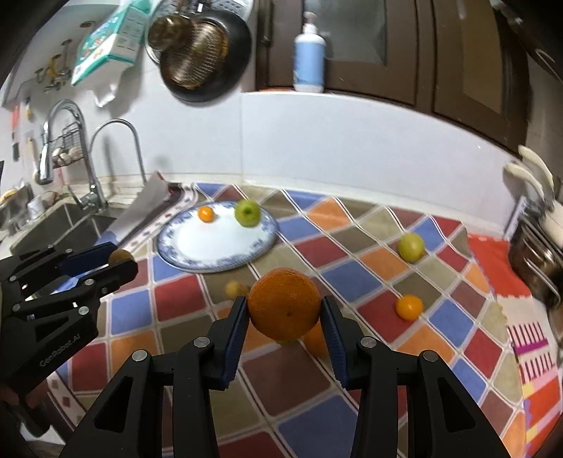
Distance (pixel (x=293, y=245), pixel (x=297, y=347)) (meters) ... 0.184
depth reading for pixel (x=371, y=197) (meters) ... 0.425
true distance pixel (x=323, y=237) to pixel (x=270, y=204) (meters) ... 0.141
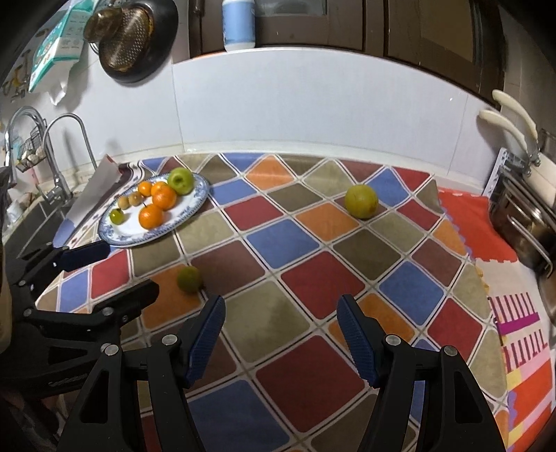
Distance (pixel (x=202, y=225), pixel (x=425, y=324)) (meters) ... 0.308
depth reading for pixel (x=119, y=127) (meters) ... 0.368
true distance pixel (x=164, y=81) to pixel (x=331, y=344) (meters) ... 0.517
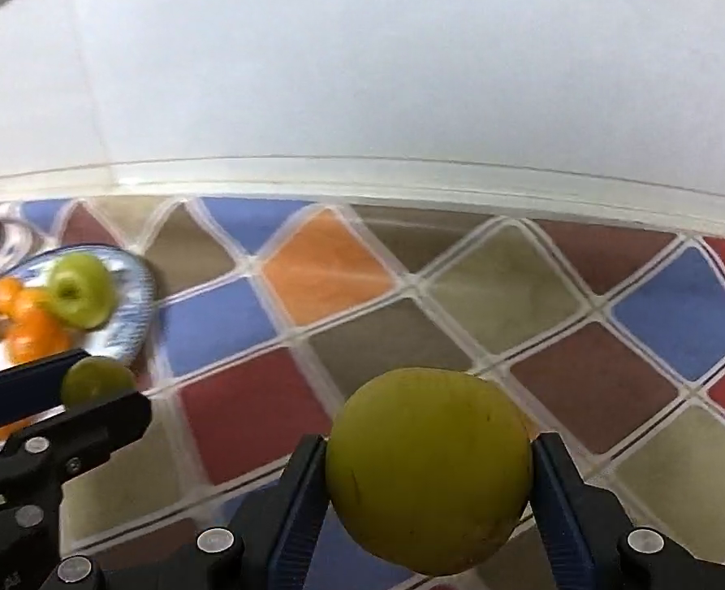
Distance (pixel (x=304, y=150), pixel (x=486, y=462)) (meters) ... 0.264
depth reading for pixel (x=304, y=150) (meters) ... 0.316
true distance pixel (x=397, y=287) to pixel (x=603, y=54) (meters) ... 0.181
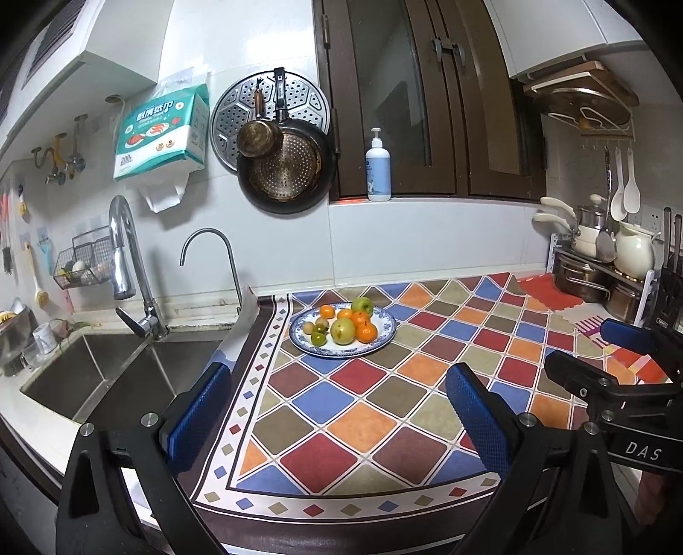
Distance (pixel (x=468, y=87), pixel (x=420, y=109)) (meters) ... 0.194
depth reading for pixel (x=331, y=175) (meters) ... 0.565
true distance pixel (x=377, y=397) to pixel (x=511, y=393) (meters) ... 0.212
